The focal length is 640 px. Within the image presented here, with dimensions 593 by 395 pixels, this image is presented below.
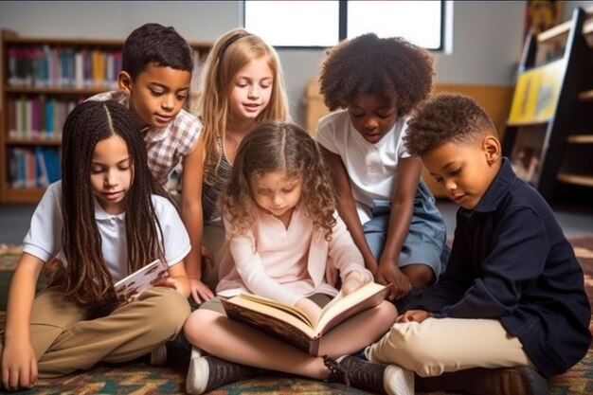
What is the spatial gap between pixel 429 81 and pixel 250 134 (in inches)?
18.7

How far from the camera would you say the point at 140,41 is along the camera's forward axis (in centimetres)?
138

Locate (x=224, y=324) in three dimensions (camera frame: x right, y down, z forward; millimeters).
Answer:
(-124, 221, 1122)

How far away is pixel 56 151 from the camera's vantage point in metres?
4.45

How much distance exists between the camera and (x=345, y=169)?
5.17 ft

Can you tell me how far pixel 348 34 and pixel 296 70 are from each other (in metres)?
0.55

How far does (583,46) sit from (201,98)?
9.18ft

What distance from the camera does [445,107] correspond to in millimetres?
1066

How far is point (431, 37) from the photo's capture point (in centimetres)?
481

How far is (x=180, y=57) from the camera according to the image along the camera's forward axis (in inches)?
54.1

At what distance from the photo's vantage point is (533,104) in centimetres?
403

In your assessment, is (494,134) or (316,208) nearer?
(494,134)

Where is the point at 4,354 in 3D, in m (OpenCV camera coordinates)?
(-0.47, 0.25, 1.04)

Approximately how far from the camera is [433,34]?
15.8 feet

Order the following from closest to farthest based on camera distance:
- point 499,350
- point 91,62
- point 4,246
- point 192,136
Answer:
point 499,350 < point 192,136 < point 4,246 < point 91,62

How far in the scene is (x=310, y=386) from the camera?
1.06m

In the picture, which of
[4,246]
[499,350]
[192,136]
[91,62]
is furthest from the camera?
[91,62]

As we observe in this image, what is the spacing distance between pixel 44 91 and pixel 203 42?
1.12 meters

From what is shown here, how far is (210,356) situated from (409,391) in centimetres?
34

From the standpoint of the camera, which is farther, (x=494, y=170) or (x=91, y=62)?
(x=91, y=62)

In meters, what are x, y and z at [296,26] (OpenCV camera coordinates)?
(0.00, -1.26, 4.78)

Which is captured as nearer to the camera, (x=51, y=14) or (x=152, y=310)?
(x=152, y=310)

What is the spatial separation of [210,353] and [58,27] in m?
3.98
